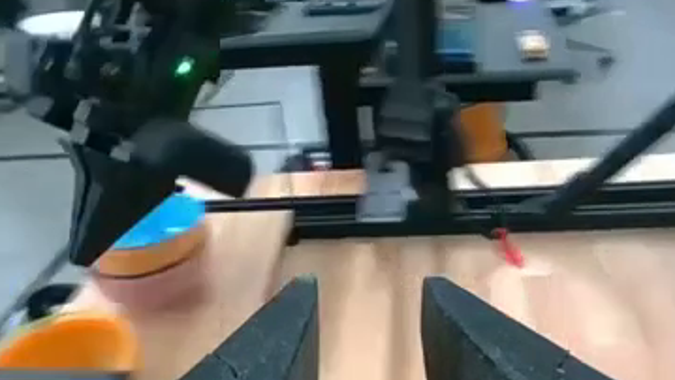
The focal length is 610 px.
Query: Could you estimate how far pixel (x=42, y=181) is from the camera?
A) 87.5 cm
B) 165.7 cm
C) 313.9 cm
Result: C) 313.9 cm
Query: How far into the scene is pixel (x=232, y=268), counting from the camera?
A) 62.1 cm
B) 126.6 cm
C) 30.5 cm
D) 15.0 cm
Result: A) 62.1 cm
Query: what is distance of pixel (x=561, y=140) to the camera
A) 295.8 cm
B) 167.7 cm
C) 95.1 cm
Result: A) 295.8 cm
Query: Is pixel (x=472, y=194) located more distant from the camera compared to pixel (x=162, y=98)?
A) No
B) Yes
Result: B) Yes
